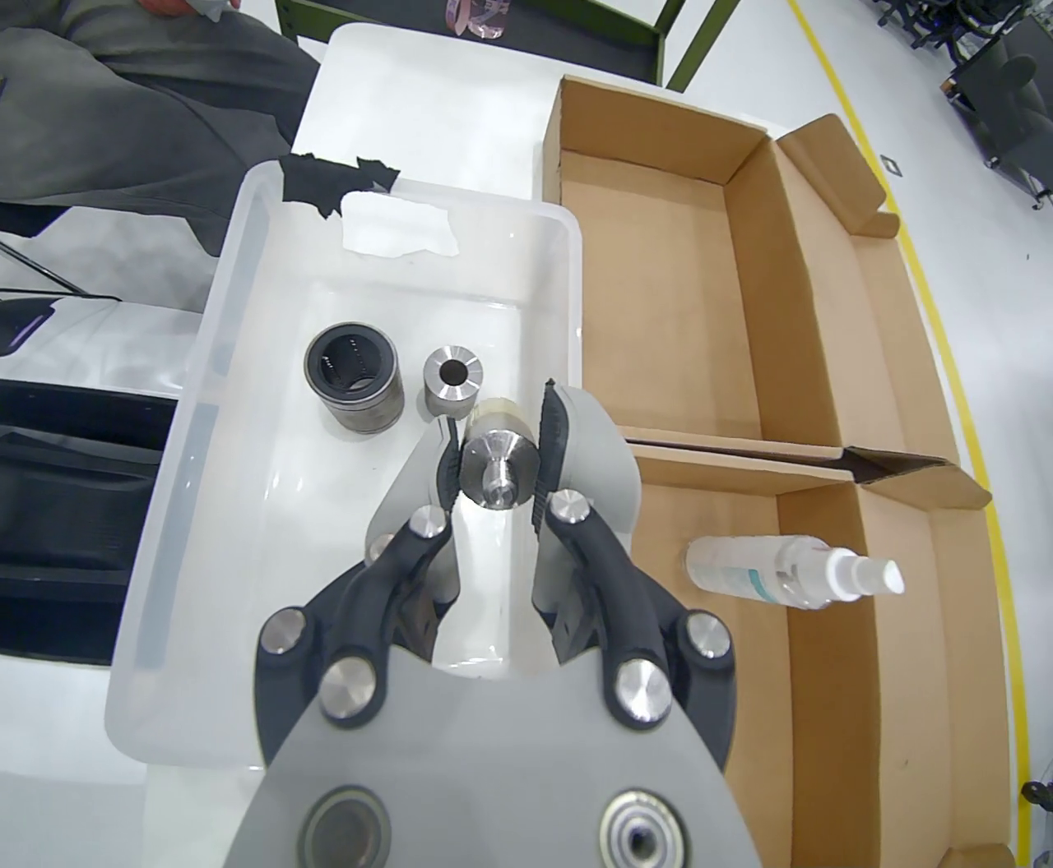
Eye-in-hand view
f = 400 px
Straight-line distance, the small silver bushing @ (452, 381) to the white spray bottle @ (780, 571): 23 cm.
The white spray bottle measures 4 cm across.
